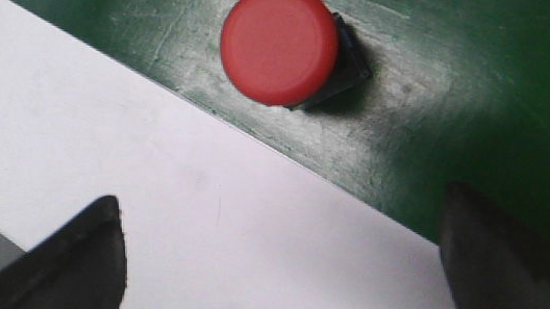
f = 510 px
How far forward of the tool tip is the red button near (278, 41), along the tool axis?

4.9cm

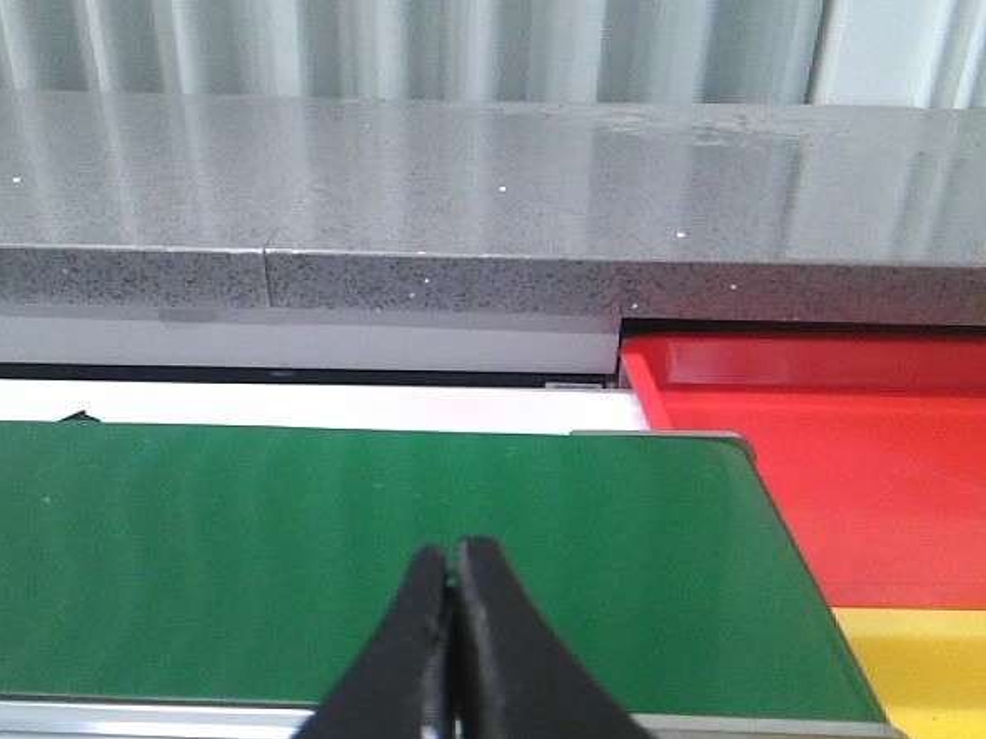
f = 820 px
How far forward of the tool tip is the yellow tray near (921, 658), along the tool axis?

15.9cm

